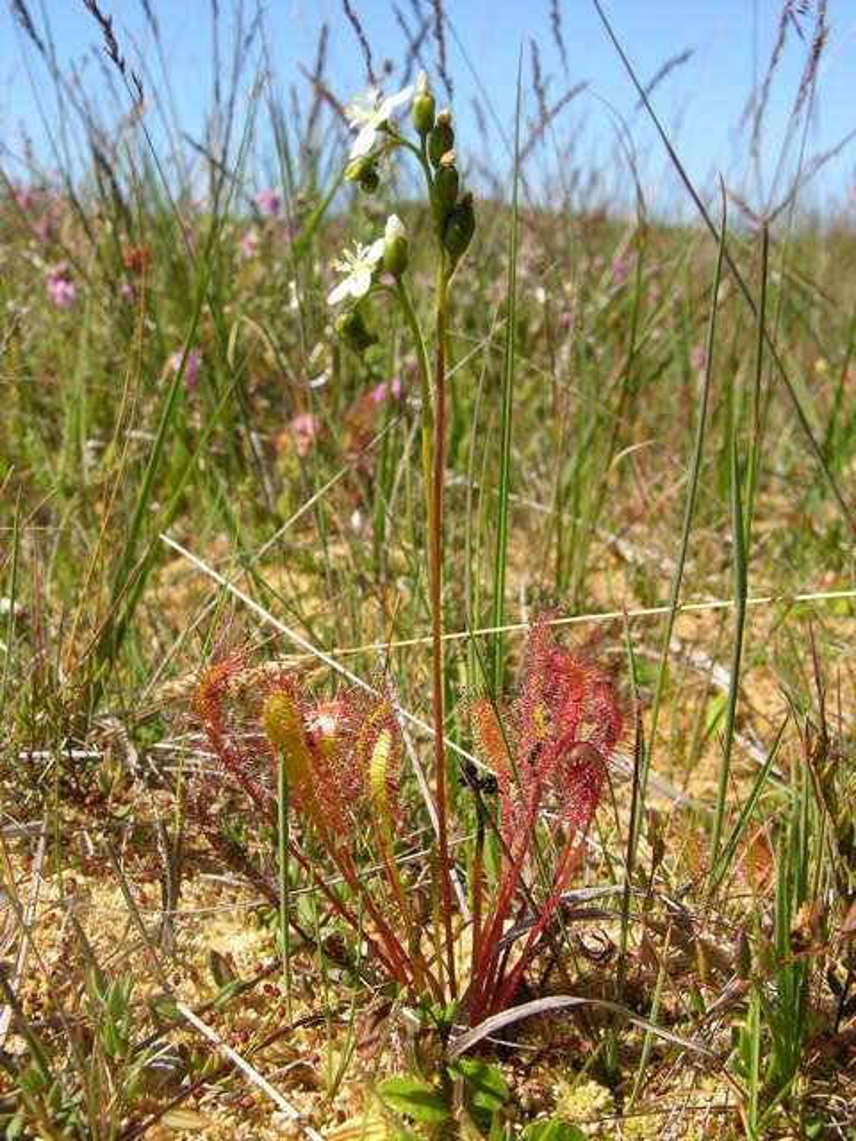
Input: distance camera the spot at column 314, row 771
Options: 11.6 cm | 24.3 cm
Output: 24.3 cm
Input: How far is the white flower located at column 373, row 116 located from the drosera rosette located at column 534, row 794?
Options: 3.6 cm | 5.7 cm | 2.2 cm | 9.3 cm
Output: 9.3 cm
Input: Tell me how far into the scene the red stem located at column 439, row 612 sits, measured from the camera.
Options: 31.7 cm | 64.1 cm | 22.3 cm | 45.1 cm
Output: 22.3 cm
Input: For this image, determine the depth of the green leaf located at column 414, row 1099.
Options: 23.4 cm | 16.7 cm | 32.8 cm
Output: 23.4 cm
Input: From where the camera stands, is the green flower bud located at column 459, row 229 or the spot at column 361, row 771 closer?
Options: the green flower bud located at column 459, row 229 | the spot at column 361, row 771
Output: the green flower bud located at column 459, row 229
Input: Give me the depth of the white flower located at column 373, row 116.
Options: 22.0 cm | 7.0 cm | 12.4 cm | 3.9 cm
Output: 22.0 cm
